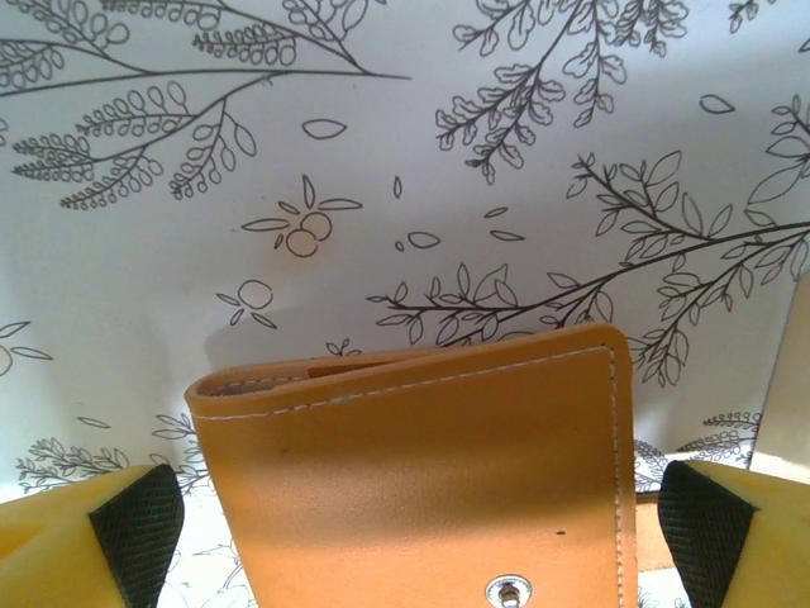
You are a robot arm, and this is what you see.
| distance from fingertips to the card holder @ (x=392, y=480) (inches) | 0.5 |
